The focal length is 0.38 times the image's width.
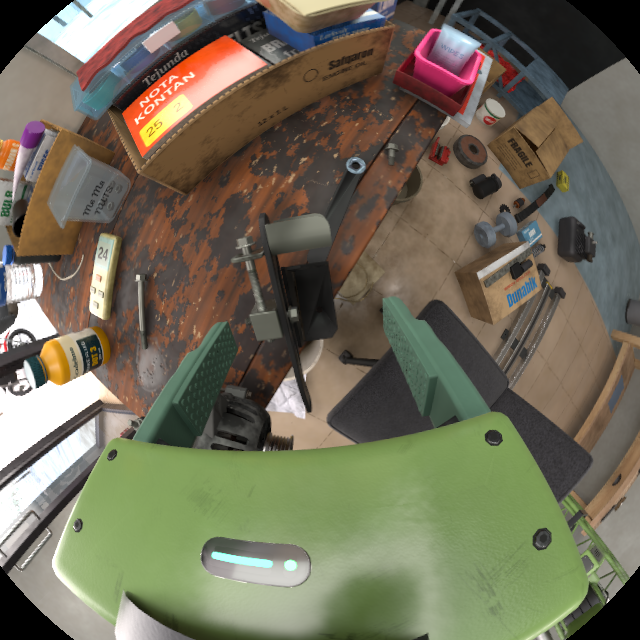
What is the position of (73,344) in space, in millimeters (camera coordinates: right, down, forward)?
(-357, 36, 221)

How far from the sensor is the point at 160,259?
0.272 metres

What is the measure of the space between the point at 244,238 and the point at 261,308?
0.206ft

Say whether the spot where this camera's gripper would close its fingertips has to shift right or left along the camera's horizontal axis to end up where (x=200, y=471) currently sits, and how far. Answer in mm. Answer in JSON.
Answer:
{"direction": "left", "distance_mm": 17}

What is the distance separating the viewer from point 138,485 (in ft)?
0.117

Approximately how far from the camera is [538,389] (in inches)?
43.25

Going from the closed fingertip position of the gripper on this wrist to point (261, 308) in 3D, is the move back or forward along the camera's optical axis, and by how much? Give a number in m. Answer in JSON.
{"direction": "forward", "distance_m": 0.063}

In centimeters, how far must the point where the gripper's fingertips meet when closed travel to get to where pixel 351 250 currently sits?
15.1

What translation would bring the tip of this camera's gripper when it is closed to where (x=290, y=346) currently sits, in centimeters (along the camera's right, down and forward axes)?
(-1.9, 2.2, 8.2)

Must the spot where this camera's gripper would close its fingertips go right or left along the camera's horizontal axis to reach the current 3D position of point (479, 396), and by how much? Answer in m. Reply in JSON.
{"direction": "right", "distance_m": 0.058}

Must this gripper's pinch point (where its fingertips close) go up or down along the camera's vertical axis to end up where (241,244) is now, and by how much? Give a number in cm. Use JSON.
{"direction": "up", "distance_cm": 6.2}

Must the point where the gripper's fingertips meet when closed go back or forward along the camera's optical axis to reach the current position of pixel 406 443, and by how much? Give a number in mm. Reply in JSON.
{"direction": "back", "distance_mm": 104}

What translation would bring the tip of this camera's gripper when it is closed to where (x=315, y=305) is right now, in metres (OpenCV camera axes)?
(0.004, -0.019, 0.128)

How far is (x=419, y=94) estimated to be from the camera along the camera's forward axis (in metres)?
0.203

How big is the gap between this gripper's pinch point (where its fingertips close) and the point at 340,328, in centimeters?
91.1

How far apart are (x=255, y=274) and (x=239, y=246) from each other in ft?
0.091

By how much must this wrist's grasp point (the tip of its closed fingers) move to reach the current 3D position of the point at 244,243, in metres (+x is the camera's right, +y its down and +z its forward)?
(-0.051, -0.063, 0.033)

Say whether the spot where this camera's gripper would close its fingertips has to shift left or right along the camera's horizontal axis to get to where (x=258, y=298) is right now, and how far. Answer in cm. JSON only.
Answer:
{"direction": "left", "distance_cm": 4.4}

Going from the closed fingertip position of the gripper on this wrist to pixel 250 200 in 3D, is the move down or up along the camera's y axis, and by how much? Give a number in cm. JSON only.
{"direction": "up", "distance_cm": 14.4}
